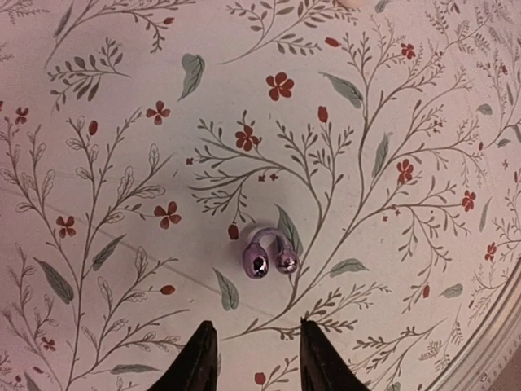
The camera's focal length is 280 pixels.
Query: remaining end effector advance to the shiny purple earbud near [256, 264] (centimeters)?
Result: 5.1
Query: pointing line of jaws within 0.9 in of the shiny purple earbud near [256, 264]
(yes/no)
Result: Yes.
